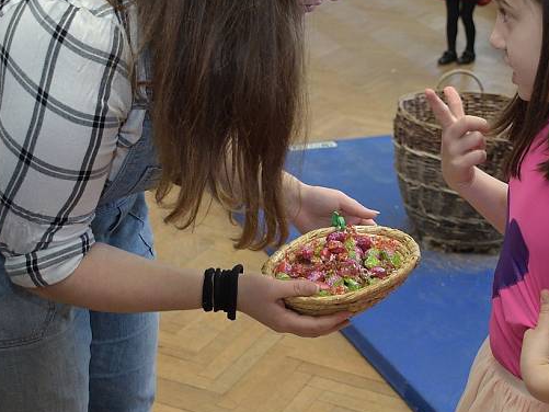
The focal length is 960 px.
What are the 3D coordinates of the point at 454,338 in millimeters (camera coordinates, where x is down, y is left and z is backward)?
(388, -528, -2799)

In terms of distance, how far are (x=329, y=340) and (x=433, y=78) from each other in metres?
2.73

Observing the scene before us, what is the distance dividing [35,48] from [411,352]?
1.81 meters

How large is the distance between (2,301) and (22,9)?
1.42 feet

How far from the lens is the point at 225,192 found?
139 centimetres

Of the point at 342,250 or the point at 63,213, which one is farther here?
the point at 342,250

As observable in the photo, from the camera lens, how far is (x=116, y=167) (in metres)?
1.35

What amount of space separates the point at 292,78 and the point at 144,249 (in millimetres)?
605

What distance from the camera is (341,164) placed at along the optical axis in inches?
154

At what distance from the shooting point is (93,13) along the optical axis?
120 centimetres

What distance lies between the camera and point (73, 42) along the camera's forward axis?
1.18 meters

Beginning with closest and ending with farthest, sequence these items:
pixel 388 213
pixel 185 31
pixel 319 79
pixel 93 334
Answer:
pixel 185 31 < pixel 93 334 < pixel 388 213 < pixel 319 79

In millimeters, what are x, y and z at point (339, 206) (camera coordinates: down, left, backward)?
(1, -121, -1793)

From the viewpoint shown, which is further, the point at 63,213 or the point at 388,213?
the point at 388,213

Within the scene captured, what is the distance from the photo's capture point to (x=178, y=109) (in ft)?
4.00

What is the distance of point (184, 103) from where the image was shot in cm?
121

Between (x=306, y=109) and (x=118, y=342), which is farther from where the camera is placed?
(x=118, y=342)

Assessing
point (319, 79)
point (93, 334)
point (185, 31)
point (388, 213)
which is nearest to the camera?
point (185, 31)

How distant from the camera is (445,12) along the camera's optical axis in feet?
22.3

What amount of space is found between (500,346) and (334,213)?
0.42 meters

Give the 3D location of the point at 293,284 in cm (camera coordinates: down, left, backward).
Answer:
(12, -3, -146)

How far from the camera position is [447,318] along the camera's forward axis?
290 centimetres

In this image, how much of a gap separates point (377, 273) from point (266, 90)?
2.13 feet
